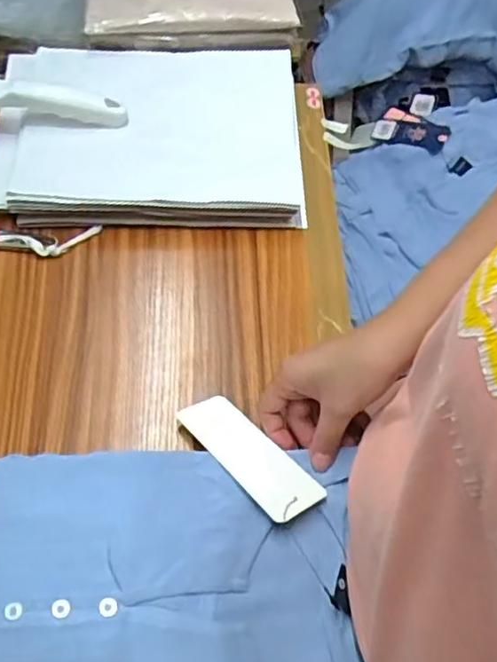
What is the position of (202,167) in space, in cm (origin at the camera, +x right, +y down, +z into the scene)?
(-4.5, -15.9, 62.7)

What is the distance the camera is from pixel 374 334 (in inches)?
16.62

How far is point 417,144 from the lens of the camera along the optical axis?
1066mm

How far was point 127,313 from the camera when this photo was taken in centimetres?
53.6

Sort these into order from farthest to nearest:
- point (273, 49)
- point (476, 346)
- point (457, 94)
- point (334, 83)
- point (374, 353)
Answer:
1. point (457, 94)
2. point (334, 83)
3. point (273, 49)
4. point (374, 353)
5. point (476, 346)

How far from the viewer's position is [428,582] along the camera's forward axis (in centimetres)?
28.8

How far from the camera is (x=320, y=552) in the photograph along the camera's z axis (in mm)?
414

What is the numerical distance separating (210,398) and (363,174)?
70.2cm

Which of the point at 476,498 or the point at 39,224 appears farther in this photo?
the point at 39,224

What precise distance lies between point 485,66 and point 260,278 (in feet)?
2.616

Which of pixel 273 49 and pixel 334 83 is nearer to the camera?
pixel 273 49

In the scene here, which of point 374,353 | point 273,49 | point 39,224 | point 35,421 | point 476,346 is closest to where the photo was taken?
point 476,346

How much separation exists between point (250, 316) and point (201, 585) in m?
0.231

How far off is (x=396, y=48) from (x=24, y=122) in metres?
0.672

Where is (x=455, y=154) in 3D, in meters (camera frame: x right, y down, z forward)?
(0.337, -0.286, 1.064)

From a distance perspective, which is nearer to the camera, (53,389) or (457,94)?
(53,389)

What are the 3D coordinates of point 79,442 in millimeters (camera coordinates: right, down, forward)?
(-130, 85, 478)

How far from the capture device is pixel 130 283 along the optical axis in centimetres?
55.5

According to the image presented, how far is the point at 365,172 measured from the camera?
1.082 metres

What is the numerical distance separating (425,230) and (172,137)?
552 mm

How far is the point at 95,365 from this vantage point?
50.9cm

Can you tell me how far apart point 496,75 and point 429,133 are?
0.660 ft

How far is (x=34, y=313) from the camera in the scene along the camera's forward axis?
0.533 metres
